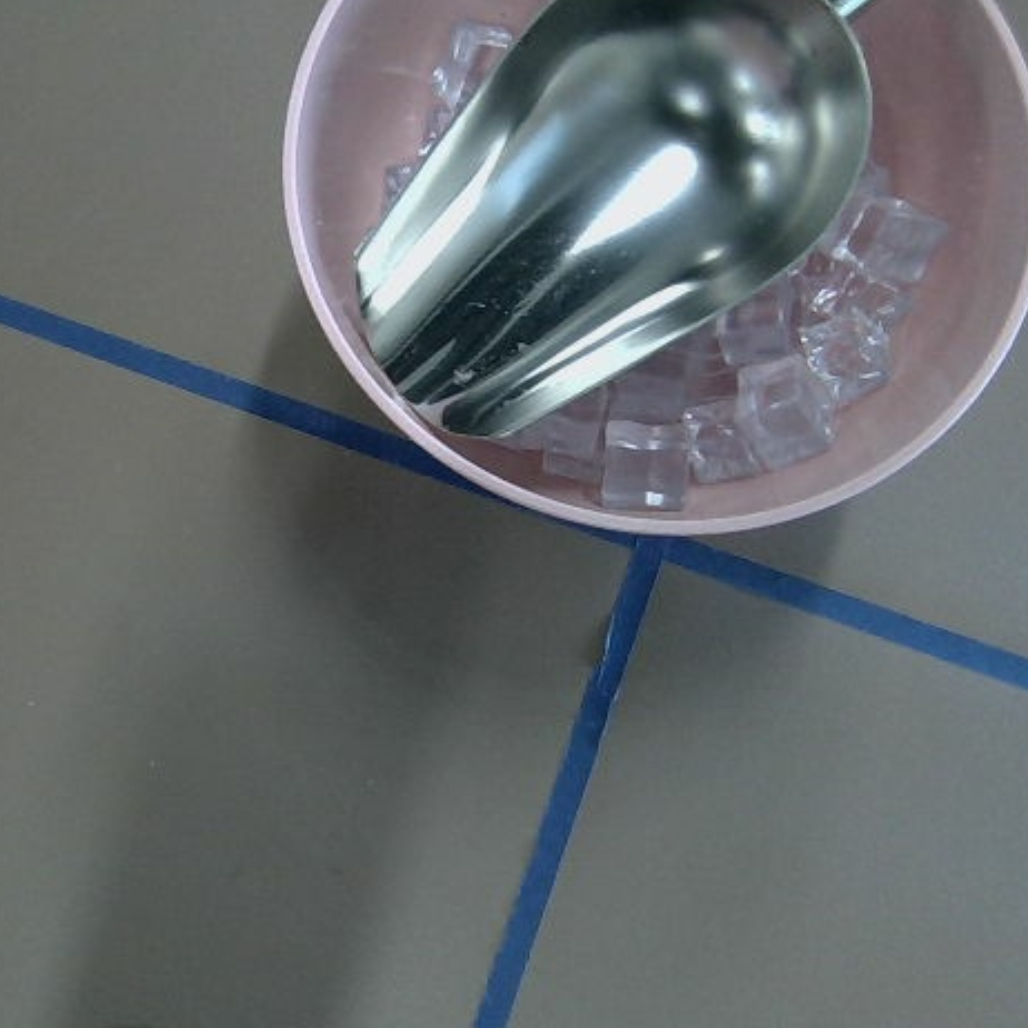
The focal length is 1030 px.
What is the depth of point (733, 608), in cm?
34.5
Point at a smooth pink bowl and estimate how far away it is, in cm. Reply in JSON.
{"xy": [960, 132], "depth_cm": 29.5}
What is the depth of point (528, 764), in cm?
33.9
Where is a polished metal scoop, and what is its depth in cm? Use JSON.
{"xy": [661, 147], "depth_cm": 28.6}
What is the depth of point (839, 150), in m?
0.272
